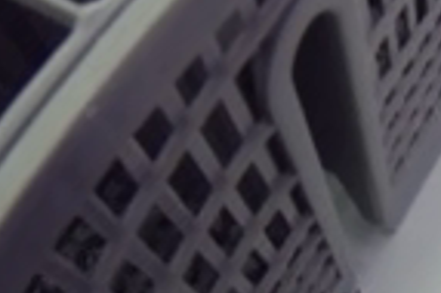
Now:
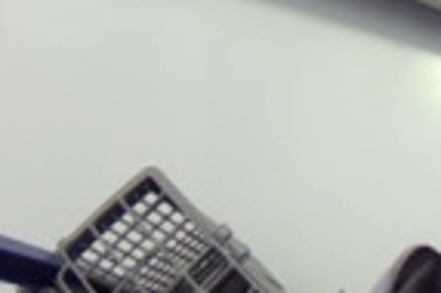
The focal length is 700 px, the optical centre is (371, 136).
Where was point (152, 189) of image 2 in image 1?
out of view
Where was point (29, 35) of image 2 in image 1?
out of view
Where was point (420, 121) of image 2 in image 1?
out of view
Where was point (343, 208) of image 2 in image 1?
out of view
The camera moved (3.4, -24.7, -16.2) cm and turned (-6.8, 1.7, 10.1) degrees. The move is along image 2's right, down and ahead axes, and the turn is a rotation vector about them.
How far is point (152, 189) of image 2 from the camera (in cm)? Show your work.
In image 1: out of view, so can't triangulate
Depth by eye ≈ 31.2 cm
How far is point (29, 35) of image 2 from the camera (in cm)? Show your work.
In image 1: out of view, so can't triangulate
Depth by eye ≈ 51.0 cm
